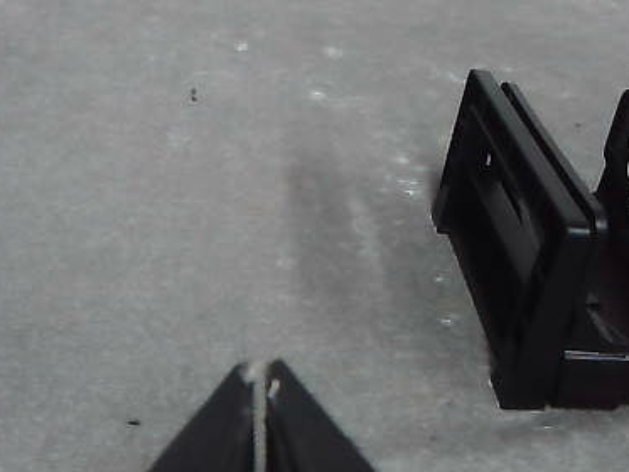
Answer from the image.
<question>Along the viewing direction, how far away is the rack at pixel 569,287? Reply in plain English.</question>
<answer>The rack at pixel 569,287 lies at roughly 0.250 m from the camera.</answer>
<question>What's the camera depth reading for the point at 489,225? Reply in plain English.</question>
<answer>From the look of it, the point at 489,225 is 0.312 m from the camera.</answer>
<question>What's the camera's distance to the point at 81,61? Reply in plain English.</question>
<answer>From the lens, the point at 81,61 is about 0.480 m away.</answer>
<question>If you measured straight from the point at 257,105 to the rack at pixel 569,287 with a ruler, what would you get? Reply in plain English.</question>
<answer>The distance from the point at 257,105 to the rack at pixel 569,287 is 0.255 m.</answer>
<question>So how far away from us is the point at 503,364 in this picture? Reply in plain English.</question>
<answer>The point at 503,364 sits 0.282 m from the camera.</answer>
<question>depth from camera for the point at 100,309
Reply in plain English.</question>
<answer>The depth at the point at 100,309 is 0.297 m.</answer>
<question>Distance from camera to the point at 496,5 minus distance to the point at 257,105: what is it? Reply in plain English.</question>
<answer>The point at 496,5 sits deeper in the scene than the point at 257,105, by 0.192 m.</answer>
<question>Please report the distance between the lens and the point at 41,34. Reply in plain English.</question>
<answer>The camera sees the point at 41,34 at a depth of 0.506 m.</answer>
